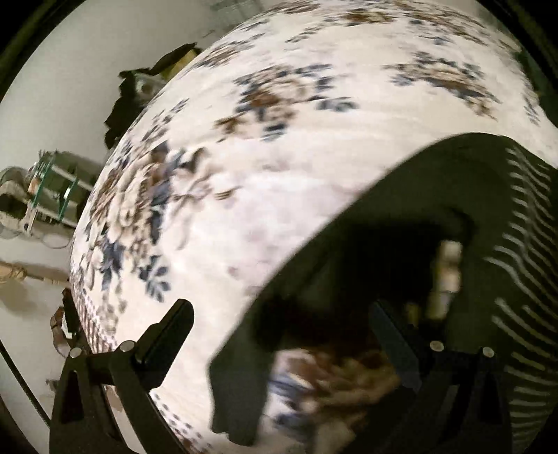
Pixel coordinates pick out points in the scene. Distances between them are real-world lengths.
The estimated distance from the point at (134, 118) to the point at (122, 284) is 1161 mm.
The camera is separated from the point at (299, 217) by 221 mm.
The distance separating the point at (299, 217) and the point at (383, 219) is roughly 86 mm.
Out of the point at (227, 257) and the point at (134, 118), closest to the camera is the point at (227, 257).
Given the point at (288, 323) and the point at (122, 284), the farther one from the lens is the point at (122, 284).
